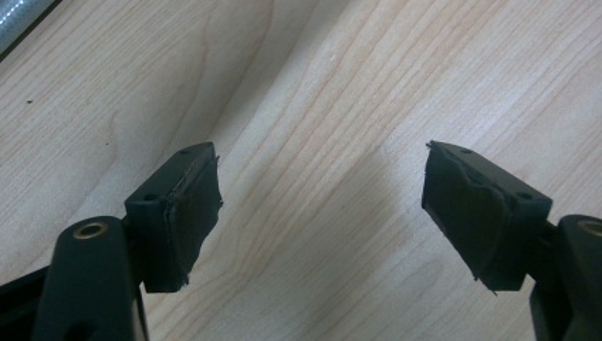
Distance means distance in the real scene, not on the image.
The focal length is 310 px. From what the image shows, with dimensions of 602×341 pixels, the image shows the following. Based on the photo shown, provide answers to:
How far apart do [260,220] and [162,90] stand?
0.06 metres

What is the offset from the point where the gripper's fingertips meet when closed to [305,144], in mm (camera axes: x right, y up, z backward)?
(-3, 6, -13)

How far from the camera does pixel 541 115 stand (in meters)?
0.12

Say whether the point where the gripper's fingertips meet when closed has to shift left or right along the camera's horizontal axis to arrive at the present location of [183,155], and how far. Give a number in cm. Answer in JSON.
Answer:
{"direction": "left", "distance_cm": 3.9}

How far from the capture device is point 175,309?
0.389ft

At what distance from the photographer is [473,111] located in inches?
4.82

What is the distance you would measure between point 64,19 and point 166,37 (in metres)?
0.04

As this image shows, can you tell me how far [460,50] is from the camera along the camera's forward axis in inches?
4.85

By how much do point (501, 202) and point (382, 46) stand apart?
80 millimetres

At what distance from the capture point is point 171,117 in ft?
0.40

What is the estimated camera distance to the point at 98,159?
120 millimetres

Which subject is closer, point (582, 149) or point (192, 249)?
point (192, 249)

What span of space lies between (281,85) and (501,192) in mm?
84

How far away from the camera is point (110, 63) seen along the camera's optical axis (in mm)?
121

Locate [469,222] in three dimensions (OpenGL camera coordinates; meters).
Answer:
(0.044, -0.014, -0.081)

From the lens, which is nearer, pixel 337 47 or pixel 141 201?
pixel 141 201

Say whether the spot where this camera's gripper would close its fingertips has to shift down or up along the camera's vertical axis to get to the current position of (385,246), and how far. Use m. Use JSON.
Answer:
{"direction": "down", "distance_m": 0.034}

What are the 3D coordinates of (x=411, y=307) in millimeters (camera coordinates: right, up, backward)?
(43, -53, -120)

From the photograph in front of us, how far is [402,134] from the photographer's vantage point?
0.399 feet

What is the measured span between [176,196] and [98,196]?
0.07 meters

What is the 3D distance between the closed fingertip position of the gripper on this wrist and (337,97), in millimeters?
30

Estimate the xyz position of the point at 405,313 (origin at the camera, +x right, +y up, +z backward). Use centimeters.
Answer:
(4.1, -5.5, -11.9)

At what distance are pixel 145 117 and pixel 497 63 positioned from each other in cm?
14.2

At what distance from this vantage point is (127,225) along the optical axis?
0.07 metres

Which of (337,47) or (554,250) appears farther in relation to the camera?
(337,47)
